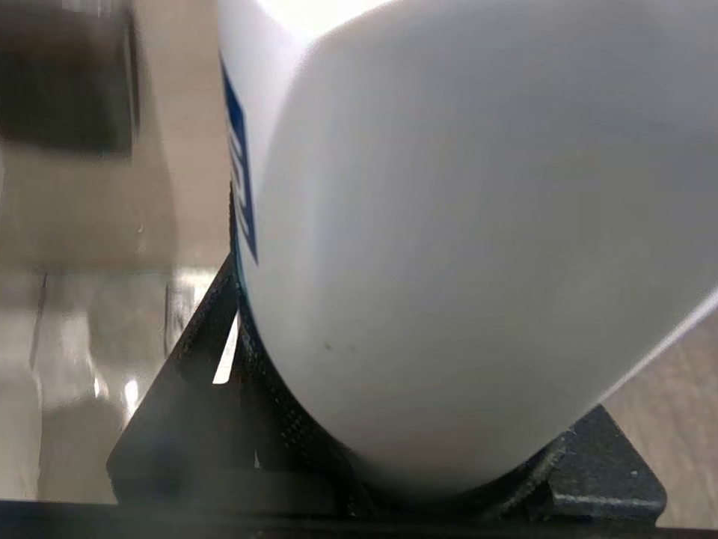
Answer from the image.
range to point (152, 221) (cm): 57
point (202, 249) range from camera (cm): 64
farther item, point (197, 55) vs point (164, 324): point (164, 324)
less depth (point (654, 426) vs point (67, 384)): point (67, 384)
